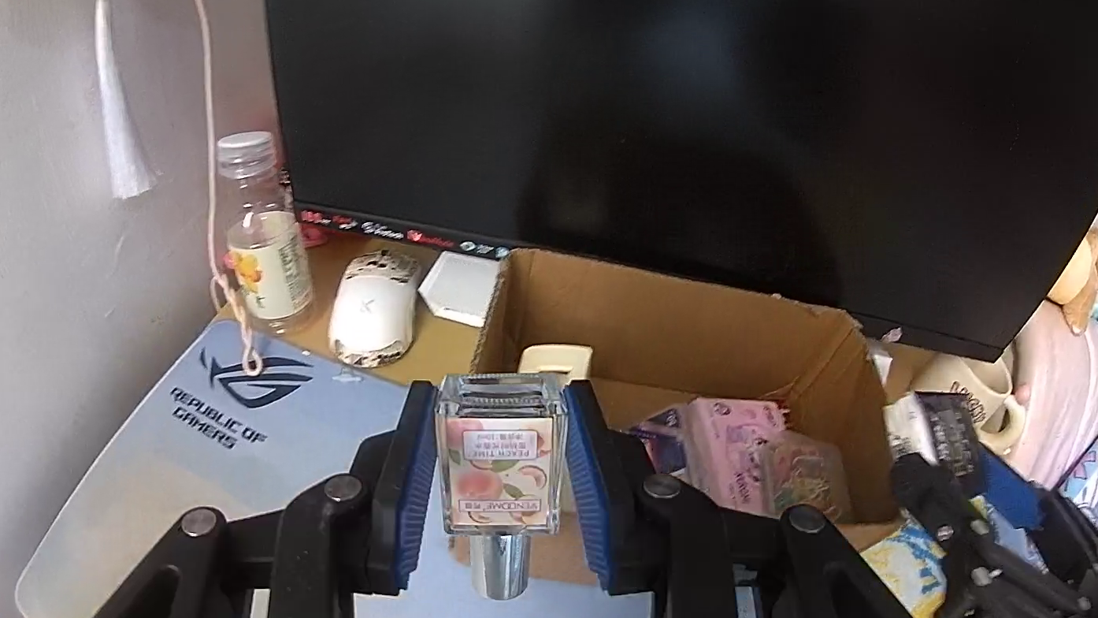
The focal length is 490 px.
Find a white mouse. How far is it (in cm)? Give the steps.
Location: (374, 307)
Endpoints: (333, 304), (413, 312)
Size in the image = √((413 - 333)² + (312 - 304)²) = 80 px
Physical size ≈ 6.0 cm
Distance = focal length · physical size / size in the image = 490 · 6.0 / 80 = 36.8 cm
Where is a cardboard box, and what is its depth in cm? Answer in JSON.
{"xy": [667, 340], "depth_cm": 30.2}
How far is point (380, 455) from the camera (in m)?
0.094
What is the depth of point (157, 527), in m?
0.207
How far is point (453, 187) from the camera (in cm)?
27.4
